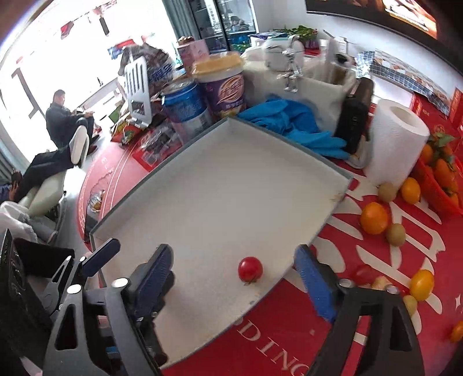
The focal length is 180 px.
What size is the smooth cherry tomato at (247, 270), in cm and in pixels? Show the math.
Physical size ~ 2.3 cm
Edge pixels: (237, 270), (263, 270)
Size in the image = 263 - 237 = 26 px
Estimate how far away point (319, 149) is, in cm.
20.9
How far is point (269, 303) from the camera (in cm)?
14.4
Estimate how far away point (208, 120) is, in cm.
25.7
